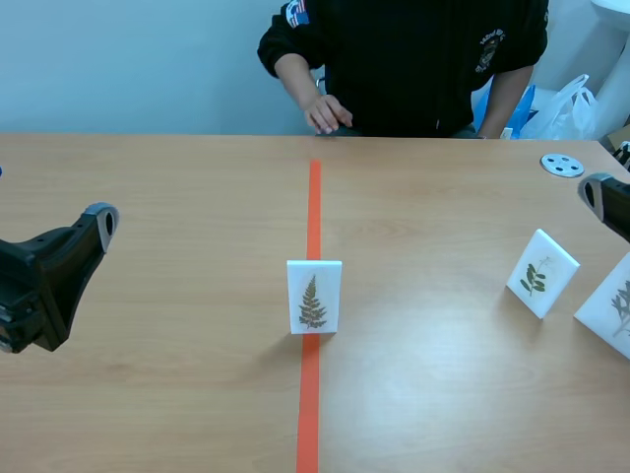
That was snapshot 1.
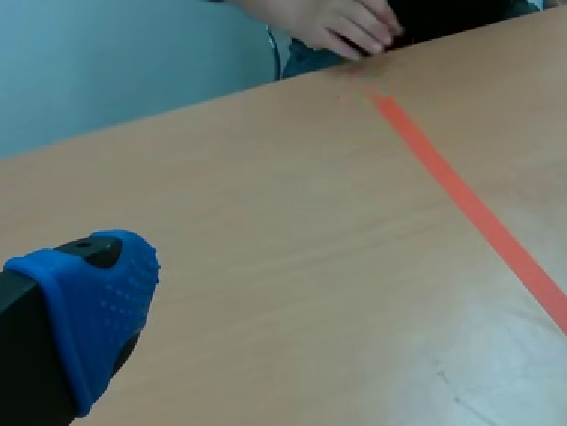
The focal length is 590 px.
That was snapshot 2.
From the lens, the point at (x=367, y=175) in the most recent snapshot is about 21 inches away.
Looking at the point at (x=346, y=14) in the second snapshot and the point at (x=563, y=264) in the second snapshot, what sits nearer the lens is the point at (x=563, y=264) in the second snapshot.
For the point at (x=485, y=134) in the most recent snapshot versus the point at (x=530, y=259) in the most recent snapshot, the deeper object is the point at (x=485, y=134) in the most recent snapshot.
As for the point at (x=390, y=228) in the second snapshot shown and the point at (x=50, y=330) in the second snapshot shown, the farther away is the point at (x=390, y=228) in the second snapshot shown.
